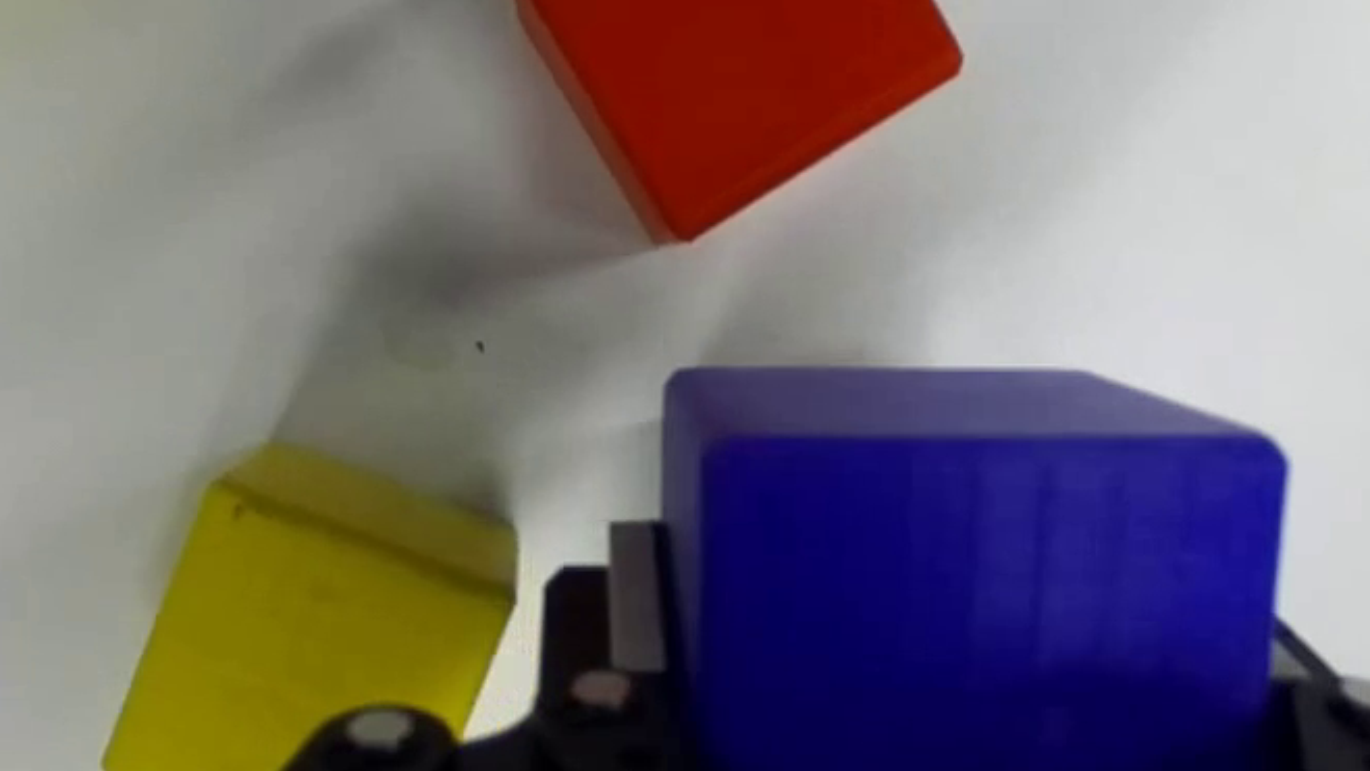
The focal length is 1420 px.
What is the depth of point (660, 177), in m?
0.21
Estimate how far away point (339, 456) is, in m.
0.26
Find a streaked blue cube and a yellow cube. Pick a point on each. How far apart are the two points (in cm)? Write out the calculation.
Streaked blue cube: pixel (967, 539), depth ≈ 12.2 cm
Yellow cube: pixel (339, 591), depth ≈ 21.2 cm
Gap across the image ≈ 7.2 cm
Depth gap = 21.2 − 12.2 = 9.0 cm
Total distance = √(gap across the image² + depth gap²) = √(7.2² + 9.0²) = 11.5 cm
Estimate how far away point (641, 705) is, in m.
0.13
